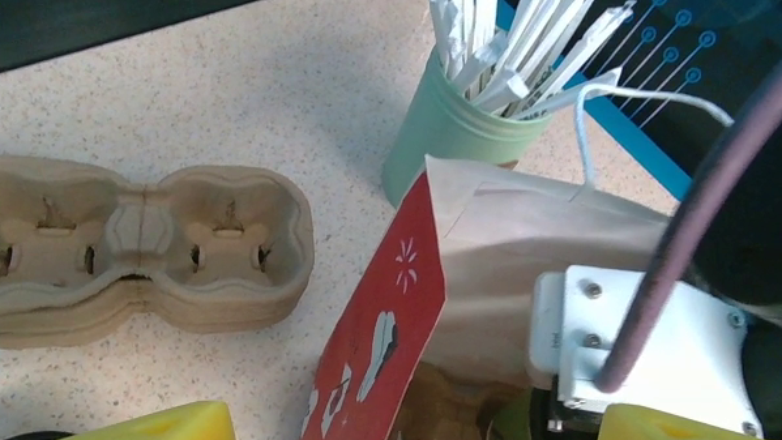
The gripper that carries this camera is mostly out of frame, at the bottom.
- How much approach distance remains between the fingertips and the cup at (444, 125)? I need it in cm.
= 31.9
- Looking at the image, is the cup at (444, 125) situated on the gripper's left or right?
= right
